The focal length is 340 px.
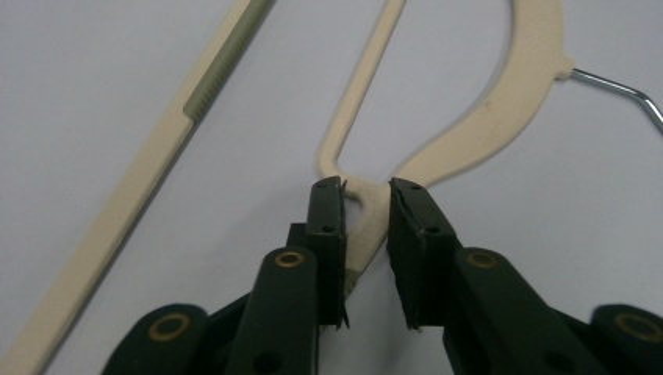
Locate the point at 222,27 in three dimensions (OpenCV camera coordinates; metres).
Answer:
(-0.045, -0.066, 0.138)

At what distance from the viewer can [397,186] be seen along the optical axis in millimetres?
92

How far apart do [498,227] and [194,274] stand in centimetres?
10.2

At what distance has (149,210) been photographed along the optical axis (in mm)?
117

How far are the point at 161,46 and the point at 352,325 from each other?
5.08 inches

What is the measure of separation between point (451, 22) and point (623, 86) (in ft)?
0.229

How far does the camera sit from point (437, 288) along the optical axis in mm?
70

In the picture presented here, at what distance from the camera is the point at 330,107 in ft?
0.420

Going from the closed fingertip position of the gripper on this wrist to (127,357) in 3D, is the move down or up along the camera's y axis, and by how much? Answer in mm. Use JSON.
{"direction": "down", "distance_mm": 18}

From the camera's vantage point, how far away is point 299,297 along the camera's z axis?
0.059 m

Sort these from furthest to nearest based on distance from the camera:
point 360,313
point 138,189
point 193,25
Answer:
point 193,25 > point 138,189 > point 360,313

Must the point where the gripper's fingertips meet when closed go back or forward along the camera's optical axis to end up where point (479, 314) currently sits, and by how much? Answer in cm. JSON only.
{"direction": "back", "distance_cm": 5.9}

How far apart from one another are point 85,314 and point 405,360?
0.102m

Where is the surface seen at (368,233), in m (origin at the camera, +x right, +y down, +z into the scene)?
(0.010, 0.013, 0.096)

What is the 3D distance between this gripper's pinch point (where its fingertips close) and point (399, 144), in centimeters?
2.7

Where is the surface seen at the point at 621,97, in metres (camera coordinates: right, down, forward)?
(0.111, -0.034, 0.129)

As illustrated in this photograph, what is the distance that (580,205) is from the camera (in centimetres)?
11.7

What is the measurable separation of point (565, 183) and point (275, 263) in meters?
0.108

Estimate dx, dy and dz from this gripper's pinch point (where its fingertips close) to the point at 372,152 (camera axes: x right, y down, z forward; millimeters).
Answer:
(4, -19, 0)

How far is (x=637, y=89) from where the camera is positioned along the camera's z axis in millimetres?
129

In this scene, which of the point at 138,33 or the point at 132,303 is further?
the point at 138,33

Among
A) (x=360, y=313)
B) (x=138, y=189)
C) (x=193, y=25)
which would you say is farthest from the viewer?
(x=193, y=25)

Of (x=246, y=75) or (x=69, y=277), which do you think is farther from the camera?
(x=246, y=75)

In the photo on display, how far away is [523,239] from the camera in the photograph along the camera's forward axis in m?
0.114

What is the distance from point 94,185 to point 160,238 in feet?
0.106

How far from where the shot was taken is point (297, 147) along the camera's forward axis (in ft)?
0.405
